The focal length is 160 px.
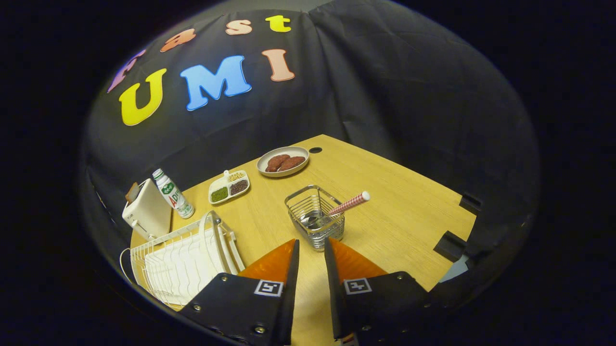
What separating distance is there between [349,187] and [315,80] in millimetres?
872

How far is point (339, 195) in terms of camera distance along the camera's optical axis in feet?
1.185

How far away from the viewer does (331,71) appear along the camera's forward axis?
0.797 m

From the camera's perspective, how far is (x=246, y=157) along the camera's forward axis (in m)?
0.778

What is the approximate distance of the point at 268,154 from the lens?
567 millimetres

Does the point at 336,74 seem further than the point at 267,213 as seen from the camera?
Yes

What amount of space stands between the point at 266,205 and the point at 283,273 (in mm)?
306

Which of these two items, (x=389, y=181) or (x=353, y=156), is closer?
(x=389, y=181)

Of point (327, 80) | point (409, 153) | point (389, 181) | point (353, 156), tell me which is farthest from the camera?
point (327, 80)

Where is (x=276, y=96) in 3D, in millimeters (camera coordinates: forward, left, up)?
(745, 199, 524)

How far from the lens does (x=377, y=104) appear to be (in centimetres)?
77.9

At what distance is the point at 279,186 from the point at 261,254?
0.227m

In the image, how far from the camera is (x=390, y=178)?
0.373 meters

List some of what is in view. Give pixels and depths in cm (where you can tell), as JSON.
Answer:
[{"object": "white bottle", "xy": [173, 193]}, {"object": "white toaster", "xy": [147, 211]}, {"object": "white dish rack", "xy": [185, 257]}, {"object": "white plate", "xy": [211, 235]}, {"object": "wire basket", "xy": [315, 216]}, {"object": "spoon", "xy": [339, 209], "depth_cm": 21.4}]

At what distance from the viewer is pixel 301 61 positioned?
0.720 meters

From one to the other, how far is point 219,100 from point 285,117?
393mm

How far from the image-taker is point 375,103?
2.573 ft

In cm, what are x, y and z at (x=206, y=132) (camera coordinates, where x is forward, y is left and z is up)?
(60.4, 50.9, 25.7)
